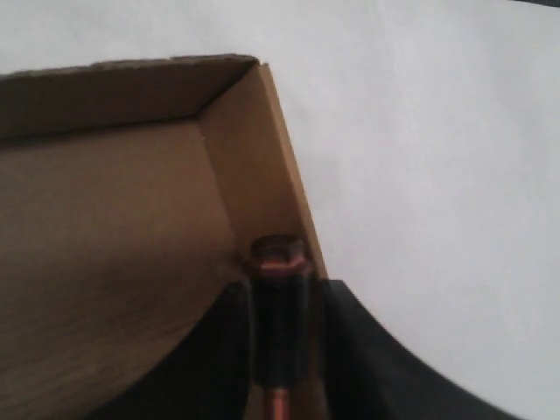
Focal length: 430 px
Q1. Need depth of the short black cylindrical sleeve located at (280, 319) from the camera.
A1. 4.0 inches.

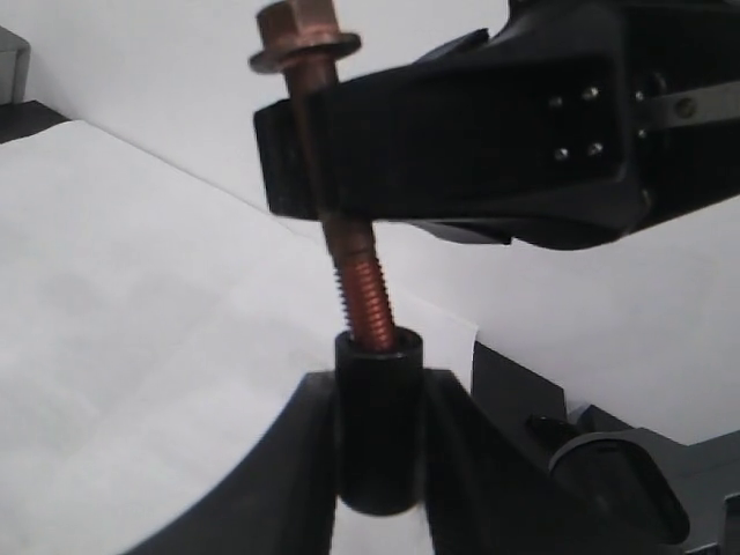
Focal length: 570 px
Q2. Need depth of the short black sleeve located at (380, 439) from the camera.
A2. 4.2 inches.

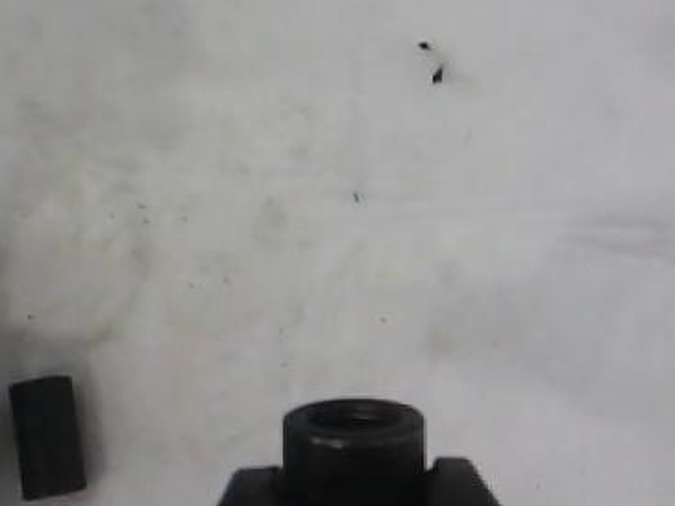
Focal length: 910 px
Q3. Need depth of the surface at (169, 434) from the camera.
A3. 10.4 inches.

